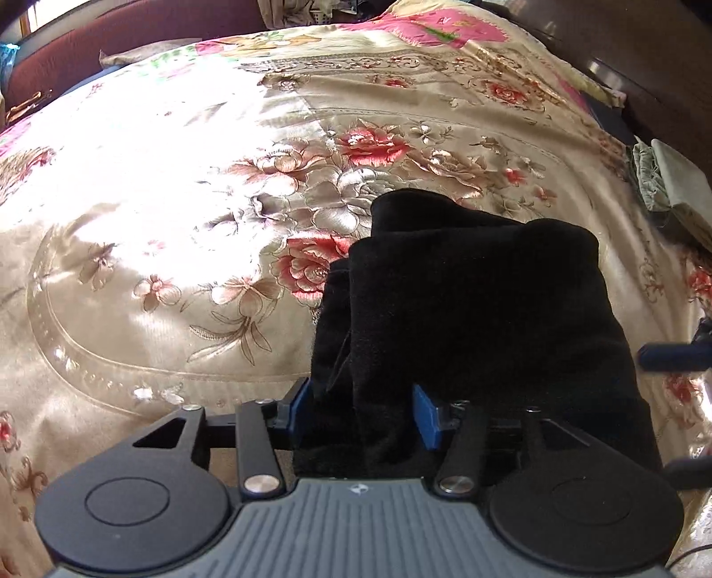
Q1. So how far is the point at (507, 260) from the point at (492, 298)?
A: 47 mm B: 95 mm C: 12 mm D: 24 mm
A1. D

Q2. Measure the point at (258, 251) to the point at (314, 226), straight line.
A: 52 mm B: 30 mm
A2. A

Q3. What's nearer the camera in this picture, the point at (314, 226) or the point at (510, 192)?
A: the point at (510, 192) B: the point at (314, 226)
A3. B

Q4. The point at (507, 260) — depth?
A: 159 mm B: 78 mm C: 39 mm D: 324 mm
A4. A

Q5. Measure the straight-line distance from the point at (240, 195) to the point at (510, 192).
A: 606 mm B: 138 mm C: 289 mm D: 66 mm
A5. C

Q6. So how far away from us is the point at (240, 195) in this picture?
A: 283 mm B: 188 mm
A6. A

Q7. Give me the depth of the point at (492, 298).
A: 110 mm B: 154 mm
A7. B

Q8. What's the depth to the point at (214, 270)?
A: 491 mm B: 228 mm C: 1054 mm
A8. B

